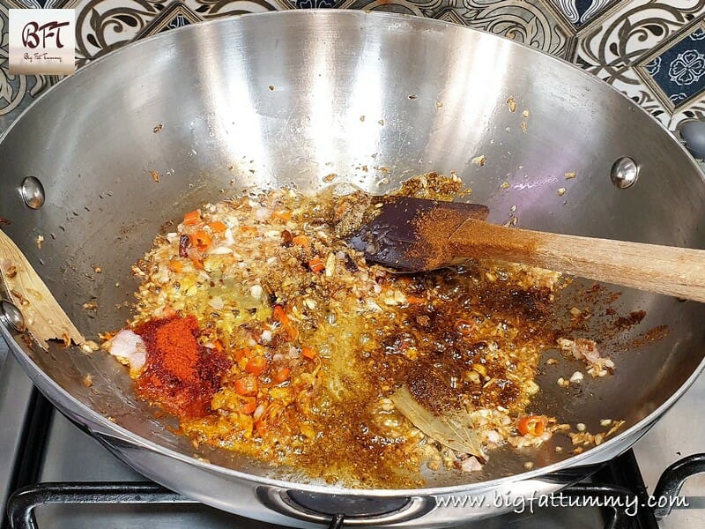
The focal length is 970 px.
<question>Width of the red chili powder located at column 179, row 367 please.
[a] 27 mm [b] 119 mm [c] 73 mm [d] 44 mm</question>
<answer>d</answer>
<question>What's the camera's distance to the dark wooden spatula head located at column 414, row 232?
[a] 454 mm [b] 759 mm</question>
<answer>a</answer>
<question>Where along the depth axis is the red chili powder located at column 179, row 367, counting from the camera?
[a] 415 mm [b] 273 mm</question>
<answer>a</answer>
